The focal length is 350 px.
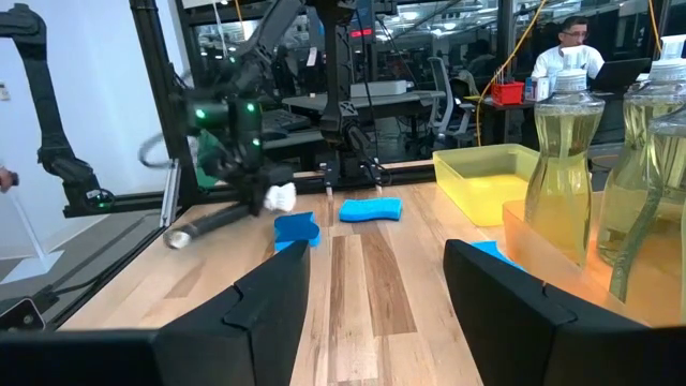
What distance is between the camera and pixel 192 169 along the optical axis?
29.93 inches

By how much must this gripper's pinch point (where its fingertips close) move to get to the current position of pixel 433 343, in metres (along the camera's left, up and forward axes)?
(-0.068, -0.121, 0.216)

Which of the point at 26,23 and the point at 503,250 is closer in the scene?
the point at 503,250

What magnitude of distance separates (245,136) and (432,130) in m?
3.187

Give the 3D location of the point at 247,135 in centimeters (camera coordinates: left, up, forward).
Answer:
(16.9, 9.7, 57.2)

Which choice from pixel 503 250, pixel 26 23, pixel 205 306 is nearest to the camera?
pixel 205 306

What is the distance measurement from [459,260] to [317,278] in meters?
0.373

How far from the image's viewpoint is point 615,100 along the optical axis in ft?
7.681

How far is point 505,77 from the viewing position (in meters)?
2.404

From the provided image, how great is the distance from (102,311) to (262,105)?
0.374 meters

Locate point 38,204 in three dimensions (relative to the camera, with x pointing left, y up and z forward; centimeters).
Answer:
(240.2, -7.3, 264.8)

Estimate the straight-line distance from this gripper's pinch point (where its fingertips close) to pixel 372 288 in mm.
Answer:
321

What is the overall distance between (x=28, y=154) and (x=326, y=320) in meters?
3.305

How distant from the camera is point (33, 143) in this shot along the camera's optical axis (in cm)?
262.2

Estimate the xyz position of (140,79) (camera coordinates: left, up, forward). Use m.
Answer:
(1.937, 1.066, 3.198)

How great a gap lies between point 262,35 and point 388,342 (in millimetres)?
512

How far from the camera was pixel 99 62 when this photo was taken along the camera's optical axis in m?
2.918

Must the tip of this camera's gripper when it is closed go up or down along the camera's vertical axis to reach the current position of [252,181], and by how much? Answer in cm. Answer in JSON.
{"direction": "up", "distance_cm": 4.1}

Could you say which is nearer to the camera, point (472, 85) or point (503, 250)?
point (503, 250)

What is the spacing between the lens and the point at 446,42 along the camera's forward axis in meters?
3.443

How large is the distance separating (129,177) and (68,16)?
136.5cm

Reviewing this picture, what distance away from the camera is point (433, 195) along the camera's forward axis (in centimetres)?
69.1

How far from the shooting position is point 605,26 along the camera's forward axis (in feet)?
10.482

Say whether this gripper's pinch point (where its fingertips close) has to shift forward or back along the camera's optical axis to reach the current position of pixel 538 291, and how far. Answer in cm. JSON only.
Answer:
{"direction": "back", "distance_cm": 3.8}

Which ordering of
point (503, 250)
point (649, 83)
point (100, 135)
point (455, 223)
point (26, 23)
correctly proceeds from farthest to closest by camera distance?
point (100, 135)
point (26, 23)
point (455, 223)
point (503, 250)
point (649, 83)

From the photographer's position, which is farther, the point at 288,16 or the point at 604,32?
the point at 604,32

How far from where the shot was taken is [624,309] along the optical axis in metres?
0.259
